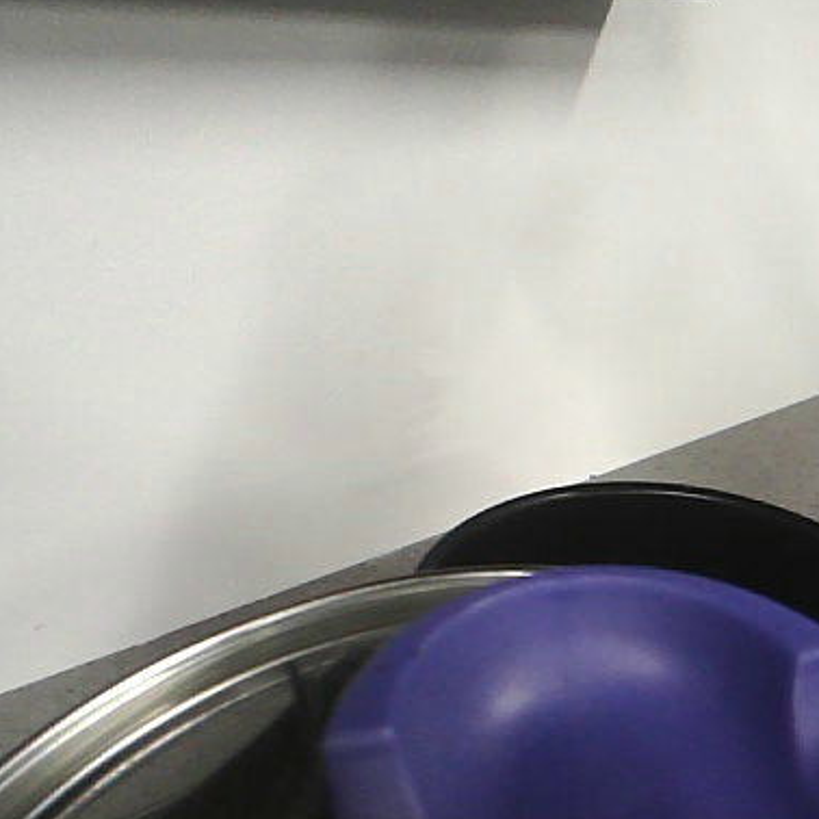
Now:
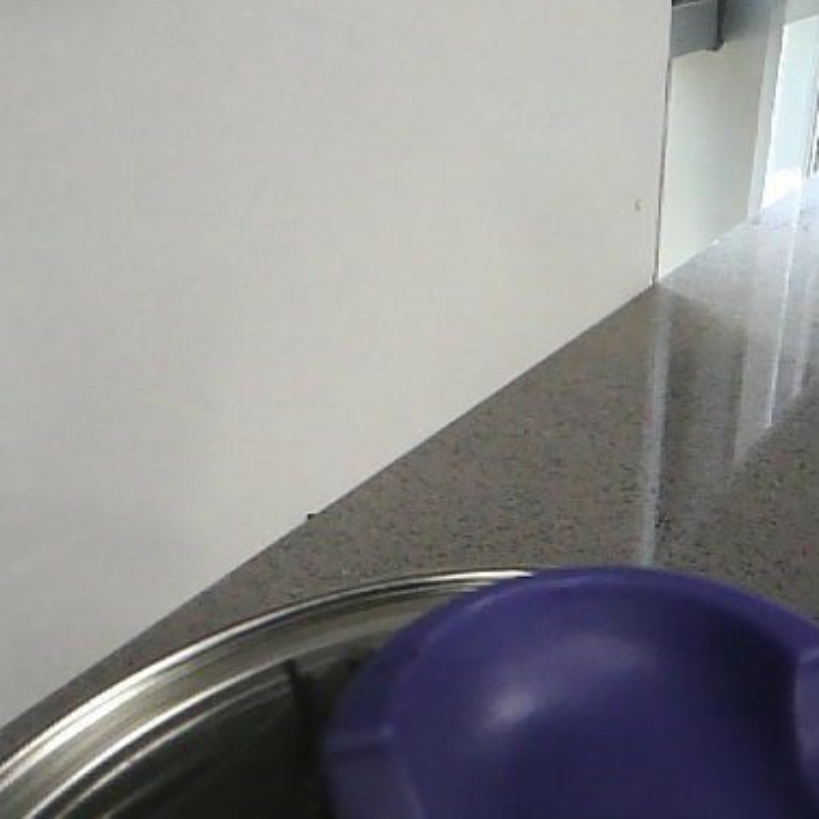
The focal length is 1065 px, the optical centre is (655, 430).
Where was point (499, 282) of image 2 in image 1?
[752, 346]
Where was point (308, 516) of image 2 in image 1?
[589, 478]
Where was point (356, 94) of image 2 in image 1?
[682, 205]
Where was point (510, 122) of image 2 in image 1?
[781, 234]
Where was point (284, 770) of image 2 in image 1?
on the gripper
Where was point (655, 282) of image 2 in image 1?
out of view
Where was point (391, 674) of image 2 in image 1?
on the gripper
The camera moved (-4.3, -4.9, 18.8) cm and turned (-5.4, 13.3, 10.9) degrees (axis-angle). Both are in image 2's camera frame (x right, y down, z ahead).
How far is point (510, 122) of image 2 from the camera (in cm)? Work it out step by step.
In image 1: (781, 234)
Lens distortion: small
Corrected for the turn = (781, 234) rotated by (5.4, -13.3, -10.9) degrees = (484, 130)
Shift in x = 484 − 510 = -26 px
Pixels from centre = 484 − 655 = -171 px
Depth = (focal length × move right − pixels from centre × move ahead) ÷ shift = (1065 × (-4.3) − (-171) × 18.8) ÷ (-26) = (-4579.5 − (-3214.8)) ÷ (-26) = -1364.7 ÷ (-26) = 52.5 cm
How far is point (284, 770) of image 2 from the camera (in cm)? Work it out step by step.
In image 1: it moves with the camera, so can't triangulate
Depth ≈ 8.6 cm
